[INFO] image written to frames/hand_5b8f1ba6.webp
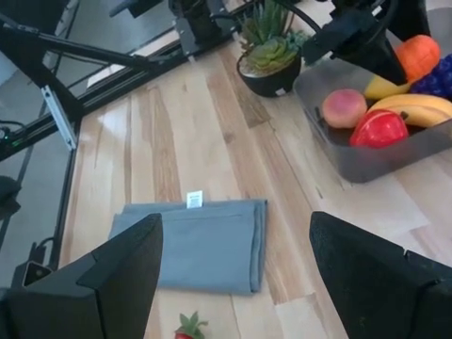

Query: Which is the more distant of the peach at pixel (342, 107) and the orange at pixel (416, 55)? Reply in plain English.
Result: The peach is the more distant one.
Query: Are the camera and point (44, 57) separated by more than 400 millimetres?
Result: yes
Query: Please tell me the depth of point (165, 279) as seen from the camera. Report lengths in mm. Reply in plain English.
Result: That's 374 millimetres.
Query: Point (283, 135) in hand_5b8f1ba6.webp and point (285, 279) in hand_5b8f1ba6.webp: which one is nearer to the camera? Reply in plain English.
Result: Point (285, 279) in hand_5b8f1ba6.webp is the nearer one.
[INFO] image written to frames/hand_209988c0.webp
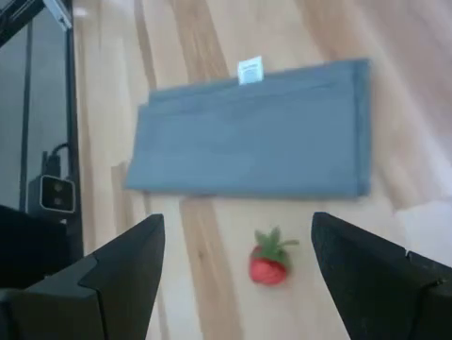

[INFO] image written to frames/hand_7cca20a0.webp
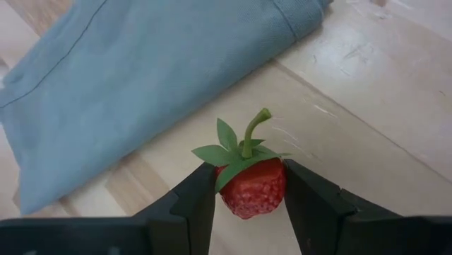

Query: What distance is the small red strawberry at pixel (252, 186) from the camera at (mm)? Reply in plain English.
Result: It's 88 millimetres away.
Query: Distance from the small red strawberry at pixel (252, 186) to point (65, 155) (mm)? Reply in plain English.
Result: ~139 millimetres
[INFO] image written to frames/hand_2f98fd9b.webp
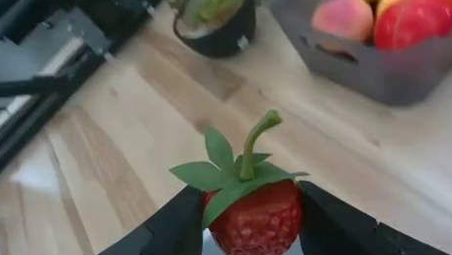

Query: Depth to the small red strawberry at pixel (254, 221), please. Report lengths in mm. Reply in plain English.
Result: About 86 millimetres.
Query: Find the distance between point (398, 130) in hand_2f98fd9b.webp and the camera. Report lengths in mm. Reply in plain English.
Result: Around 261 millimetres.
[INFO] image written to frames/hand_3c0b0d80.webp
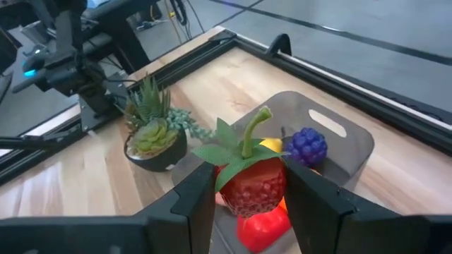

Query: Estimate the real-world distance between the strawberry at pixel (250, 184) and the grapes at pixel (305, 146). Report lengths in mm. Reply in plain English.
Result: That's roughly 218 millimetres.
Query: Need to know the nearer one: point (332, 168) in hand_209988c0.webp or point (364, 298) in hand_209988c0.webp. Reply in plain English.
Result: That would be point (364, 298) in hand_209988c0.webp.
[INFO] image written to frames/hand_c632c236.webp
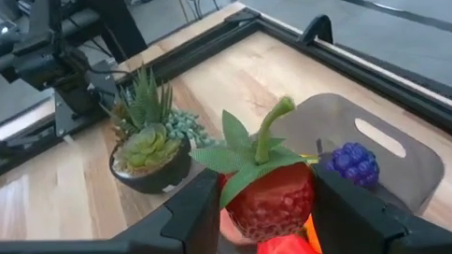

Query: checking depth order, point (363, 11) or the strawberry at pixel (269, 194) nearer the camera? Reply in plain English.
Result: The strawberry at pixel (269, 194) is closest.
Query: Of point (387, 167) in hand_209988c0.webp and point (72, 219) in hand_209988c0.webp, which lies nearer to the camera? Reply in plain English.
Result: Point (387, 167) in hand_209988c0.webp is nearer the lens.
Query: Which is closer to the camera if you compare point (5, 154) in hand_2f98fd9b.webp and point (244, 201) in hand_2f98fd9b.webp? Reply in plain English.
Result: Point (244, 201) in hand_2f98fd9b.webp, it seems.
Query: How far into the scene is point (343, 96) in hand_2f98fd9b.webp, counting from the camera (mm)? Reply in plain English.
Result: Maybe 300 millimetres.
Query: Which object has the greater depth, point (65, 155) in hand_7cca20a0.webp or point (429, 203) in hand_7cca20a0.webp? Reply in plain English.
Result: Point (65, 155) in hand_7cca20a0.webp is further away.
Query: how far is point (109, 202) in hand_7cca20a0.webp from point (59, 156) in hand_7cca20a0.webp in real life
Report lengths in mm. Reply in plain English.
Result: Roughly 47 millimetres in a straight line.
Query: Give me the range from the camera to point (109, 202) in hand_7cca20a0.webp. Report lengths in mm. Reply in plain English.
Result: Roughly 161 millimetres from the viewpoint.
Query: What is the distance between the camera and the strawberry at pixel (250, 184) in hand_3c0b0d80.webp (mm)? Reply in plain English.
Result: About 85 millimetres.
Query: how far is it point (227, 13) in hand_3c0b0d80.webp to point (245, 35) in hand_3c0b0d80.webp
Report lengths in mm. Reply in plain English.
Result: Estimated: 873 millimetres.
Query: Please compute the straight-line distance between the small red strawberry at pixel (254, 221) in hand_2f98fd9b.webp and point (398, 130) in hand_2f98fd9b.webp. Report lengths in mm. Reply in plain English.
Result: I get 220 millimetres.
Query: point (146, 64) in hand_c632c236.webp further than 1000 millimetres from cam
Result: no
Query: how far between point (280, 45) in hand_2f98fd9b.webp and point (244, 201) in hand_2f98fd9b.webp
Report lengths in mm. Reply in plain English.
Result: Approximately 311 millimetres.
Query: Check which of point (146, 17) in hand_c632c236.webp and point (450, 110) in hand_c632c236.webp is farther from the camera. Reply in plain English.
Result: Point (146, 17) in hand_c632c236.webp, it's more distant.
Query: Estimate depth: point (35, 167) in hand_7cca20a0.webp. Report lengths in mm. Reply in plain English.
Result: That's 168 millimetres.
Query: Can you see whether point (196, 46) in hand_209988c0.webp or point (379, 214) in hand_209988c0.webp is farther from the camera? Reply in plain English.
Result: Point (196, 46) in hand_209988c0.webp lies farther out.
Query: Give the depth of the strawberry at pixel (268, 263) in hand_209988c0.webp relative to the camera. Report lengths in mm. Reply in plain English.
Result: I'd estimate 223 millimetres.
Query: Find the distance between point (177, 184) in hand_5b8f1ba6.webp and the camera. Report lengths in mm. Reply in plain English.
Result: 478 millimetres from the camera.
